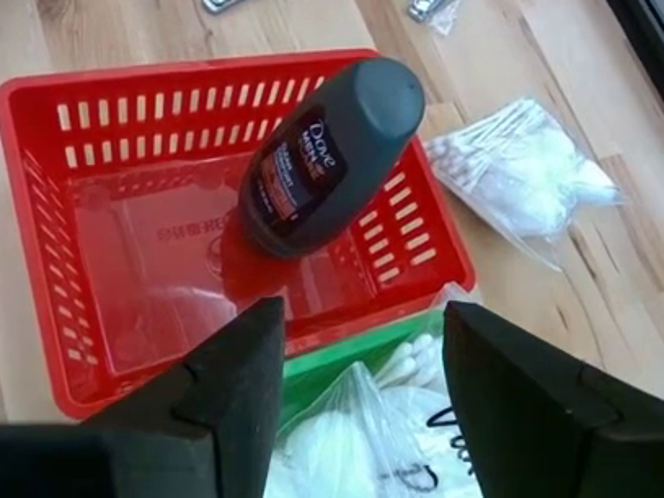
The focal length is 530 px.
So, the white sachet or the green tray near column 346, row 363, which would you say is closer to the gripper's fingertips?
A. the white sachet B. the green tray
B. the green tray
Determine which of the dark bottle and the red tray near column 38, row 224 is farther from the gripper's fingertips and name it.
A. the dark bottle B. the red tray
B. the red tray
